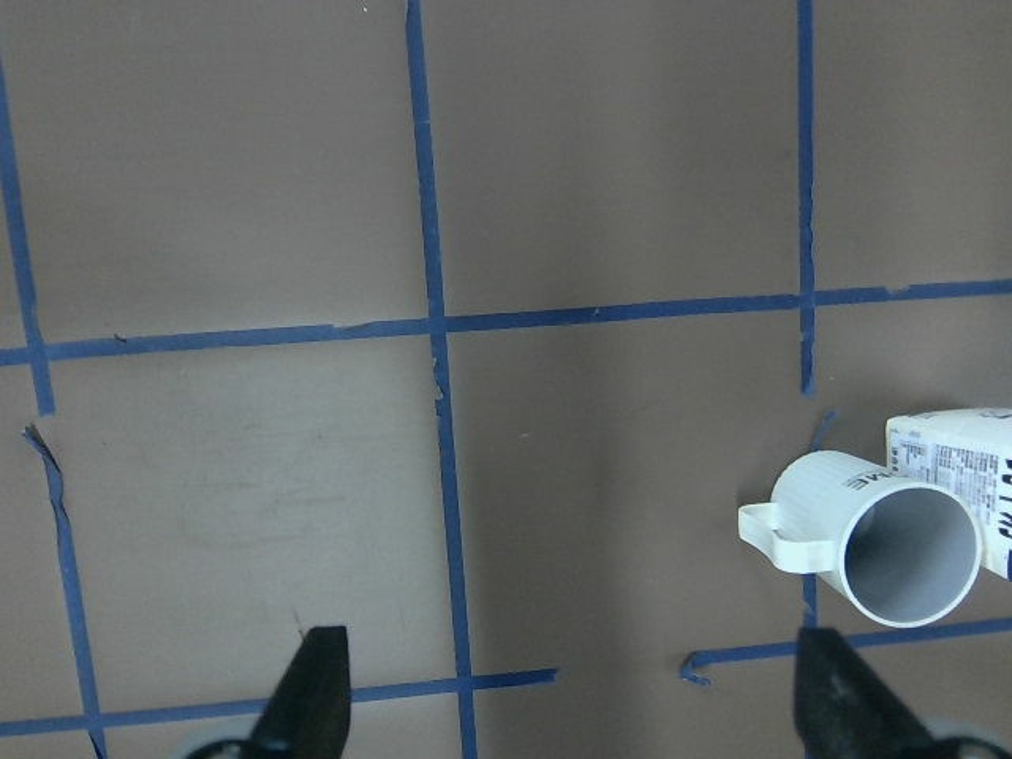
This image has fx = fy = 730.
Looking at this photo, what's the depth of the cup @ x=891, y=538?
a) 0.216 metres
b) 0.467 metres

b)

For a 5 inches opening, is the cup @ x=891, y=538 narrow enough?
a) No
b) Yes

b)

